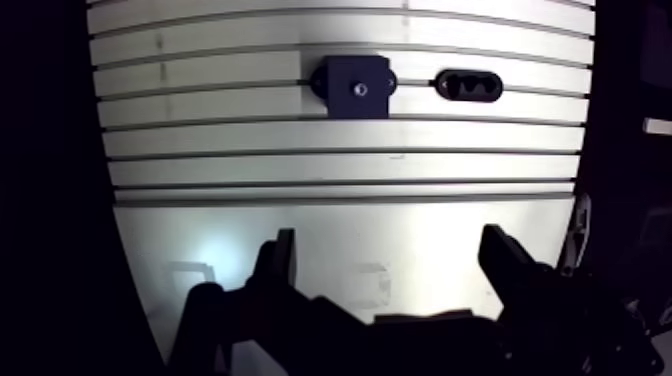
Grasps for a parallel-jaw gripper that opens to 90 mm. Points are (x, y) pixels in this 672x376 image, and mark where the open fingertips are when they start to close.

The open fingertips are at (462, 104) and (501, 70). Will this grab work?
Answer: No

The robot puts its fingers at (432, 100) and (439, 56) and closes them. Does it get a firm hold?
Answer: No

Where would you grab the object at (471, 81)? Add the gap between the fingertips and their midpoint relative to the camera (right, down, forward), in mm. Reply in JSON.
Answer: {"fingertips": [[471, 108], [472, 66]], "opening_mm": 62, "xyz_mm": [215, -149, 503]}

